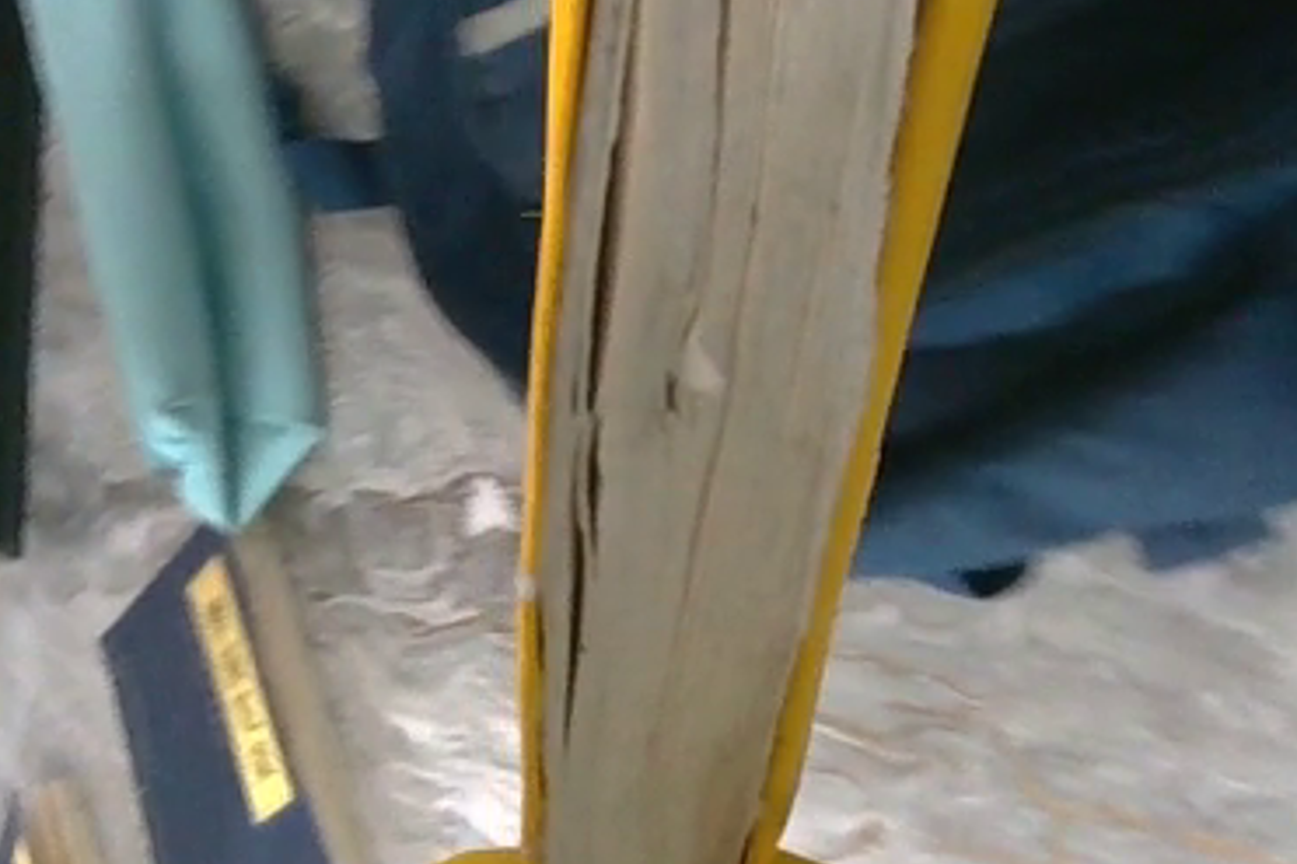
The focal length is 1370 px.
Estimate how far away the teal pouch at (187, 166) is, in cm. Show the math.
Real size ~ 7.5 cm
Opposite edges: (71, 195), (282, 144)
Size in the image = sqrt((282 - 71)**2 + (195 - 144)**2) = 217 px
Depth = focal length * real size / size in the image = 1370 * 7.5 / 217 = 47.4 cm
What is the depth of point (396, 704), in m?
0.444
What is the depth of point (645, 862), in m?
0.067
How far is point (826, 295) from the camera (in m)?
0.061
